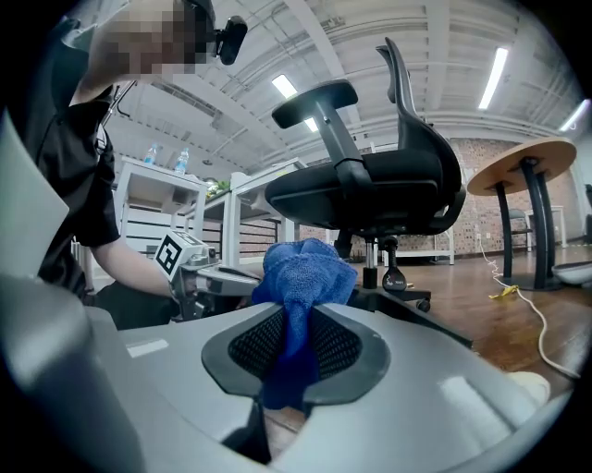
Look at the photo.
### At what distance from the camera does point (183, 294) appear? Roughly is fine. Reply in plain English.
Depth: 18cm.

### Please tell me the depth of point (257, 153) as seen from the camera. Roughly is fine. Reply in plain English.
359cm from the camera.

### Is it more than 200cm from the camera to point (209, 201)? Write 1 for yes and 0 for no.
0

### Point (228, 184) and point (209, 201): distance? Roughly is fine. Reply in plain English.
About 24cm apart.

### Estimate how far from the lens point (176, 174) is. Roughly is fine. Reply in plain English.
67cm from the camera.

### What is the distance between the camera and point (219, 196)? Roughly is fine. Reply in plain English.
103cm.

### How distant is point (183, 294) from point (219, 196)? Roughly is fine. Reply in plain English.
Somewhere around 105cm.

